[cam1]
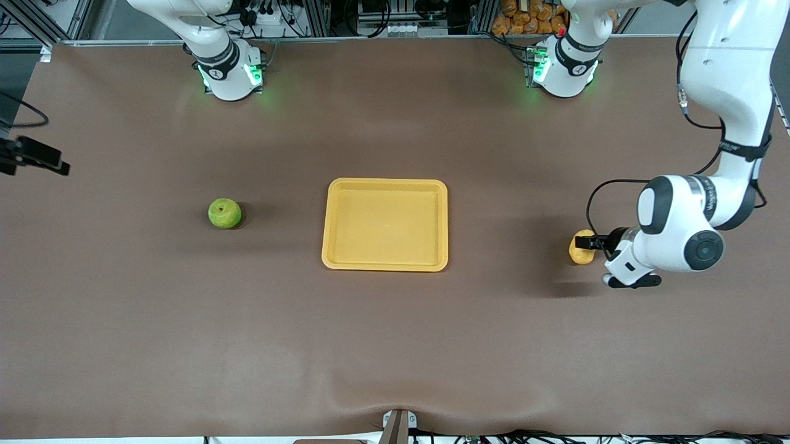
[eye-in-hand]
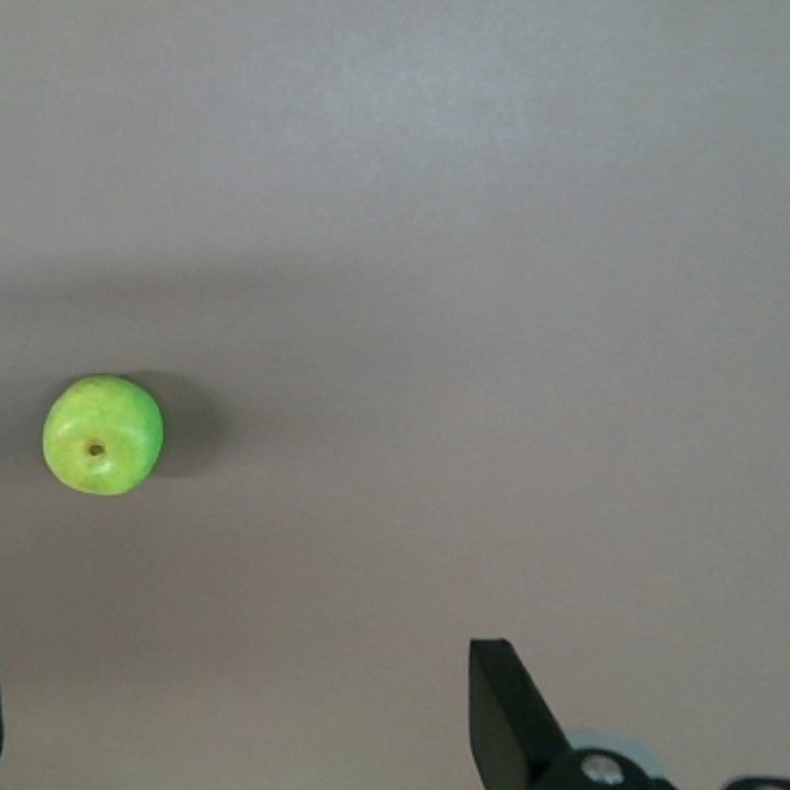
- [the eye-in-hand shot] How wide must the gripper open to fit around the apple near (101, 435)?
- 8.0 cm
